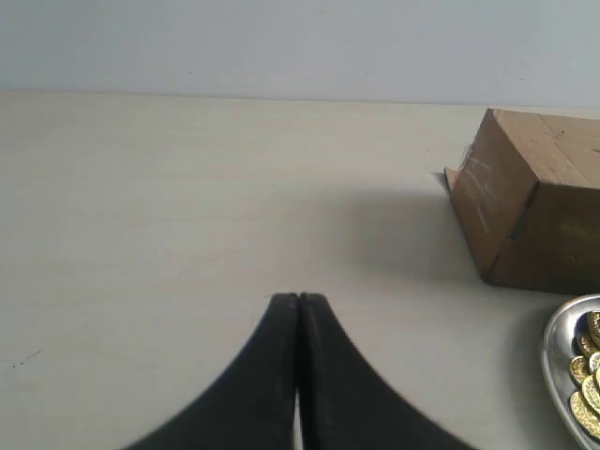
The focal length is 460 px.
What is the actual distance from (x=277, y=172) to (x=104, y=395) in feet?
0.955

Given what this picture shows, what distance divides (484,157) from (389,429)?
413 mm

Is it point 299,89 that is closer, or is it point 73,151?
point 73,151

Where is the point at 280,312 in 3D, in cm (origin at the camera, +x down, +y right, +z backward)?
(2.4, -0.4, -10.2)

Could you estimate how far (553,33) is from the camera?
0.668 metres

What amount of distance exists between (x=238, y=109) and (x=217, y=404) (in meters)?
0.600

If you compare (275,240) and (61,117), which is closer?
(275,240)

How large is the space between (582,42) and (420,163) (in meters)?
0.351

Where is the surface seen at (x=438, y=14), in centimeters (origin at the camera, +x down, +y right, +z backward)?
(-25.7, 18.9, -63.0)

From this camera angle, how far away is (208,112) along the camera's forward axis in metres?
0.622

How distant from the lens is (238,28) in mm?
607

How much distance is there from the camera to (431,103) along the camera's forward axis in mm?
716

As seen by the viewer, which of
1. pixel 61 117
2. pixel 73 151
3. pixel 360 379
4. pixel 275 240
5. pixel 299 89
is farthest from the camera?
pixel 299 89

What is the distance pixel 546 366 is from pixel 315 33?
18.96 inches

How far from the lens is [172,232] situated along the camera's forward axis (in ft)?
1.361

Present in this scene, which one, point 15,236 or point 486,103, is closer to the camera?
point 15,236

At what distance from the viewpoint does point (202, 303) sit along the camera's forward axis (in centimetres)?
35.0

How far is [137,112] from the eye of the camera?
60.3 centimetres

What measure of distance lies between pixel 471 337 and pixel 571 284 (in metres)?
0.103

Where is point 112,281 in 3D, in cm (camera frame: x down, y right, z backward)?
(6.0, -14.4, -36.1)

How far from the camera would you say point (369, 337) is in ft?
1.111

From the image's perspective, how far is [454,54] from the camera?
670 millimetres

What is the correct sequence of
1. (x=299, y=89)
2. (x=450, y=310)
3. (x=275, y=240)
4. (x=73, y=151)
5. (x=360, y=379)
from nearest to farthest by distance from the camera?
1. (x=360, y=379)
2. (x=450, y=310)
3. (x=275, y=240)
4. (x=73, y=151)
5. (x=299, y=89)
